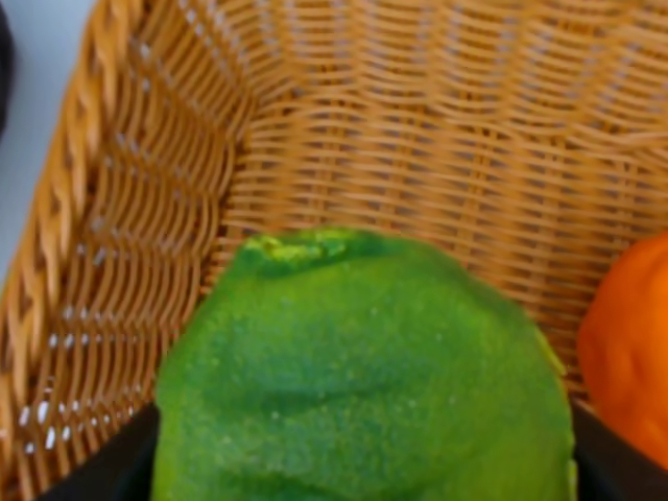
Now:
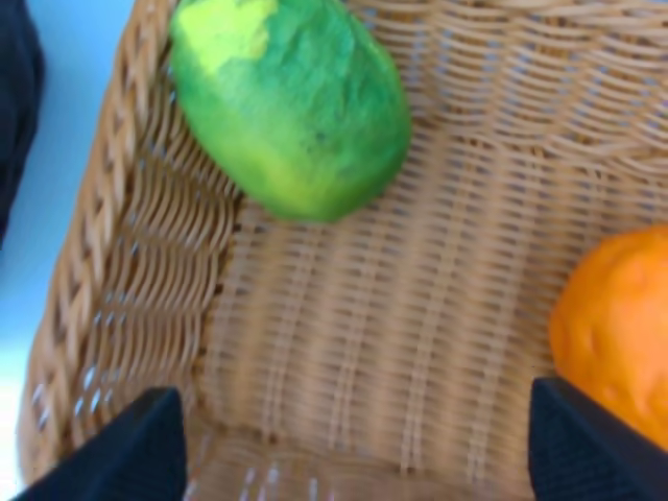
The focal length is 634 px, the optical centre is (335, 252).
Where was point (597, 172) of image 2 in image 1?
[625, 165]
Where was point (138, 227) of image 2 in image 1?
[104, 231]
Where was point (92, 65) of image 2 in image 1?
[62, 53]
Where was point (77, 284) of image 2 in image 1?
[30, 300]
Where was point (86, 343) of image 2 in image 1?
[41, 369]
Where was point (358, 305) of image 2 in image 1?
hidden
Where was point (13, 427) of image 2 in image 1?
out of view
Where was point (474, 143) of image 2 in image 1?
[486, 133]
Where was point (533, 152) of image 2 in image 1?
[554, 143]
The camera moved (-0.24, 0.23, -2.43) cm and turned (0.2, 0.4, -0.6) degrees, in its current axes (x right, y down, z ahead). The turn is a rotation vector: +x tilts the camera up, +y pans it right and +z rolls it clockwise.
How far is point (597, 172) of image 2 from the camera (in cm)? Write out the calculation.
Match in image 1: (625, 165)
Lens distortion: small
With the camera's turn undone = (625, 165) rotated by (-0.2, -0.4, 0.6) degrees = (620, 171)
Shift in x = 620 − 597 = 23 px
Pixels from centre = 620 − 335 = 285 px
Depth = (focal length × move right − pixels from centre × move ahead) / shift = (634 × (-0.24) − 285 × (-2.43)) / 23 = (-152.16 − (-692.55)) / 23 = 540.39 / 23 = 23.5 cm
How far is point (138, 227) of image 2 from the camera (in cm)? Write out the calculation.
Match in image 1: (104, 231)
Lens distortion: small
With the camera's turn undone = (104, 231) rotated by (-0.2, -0.4, 0.6) degrees = (99, 231)
Shift in x = 99 − 138 = -39 px
Pixels from centre = 99 − 335 = -236 px
Depth = (focal length × move right − pixels from centre × move ahead) / shift = (634 × (-0.24) − (-236) × (-2.43)) / (-39) = (-152.16 − 573.48) / (-39) = -725.64 / (-39) = 18.6 cm
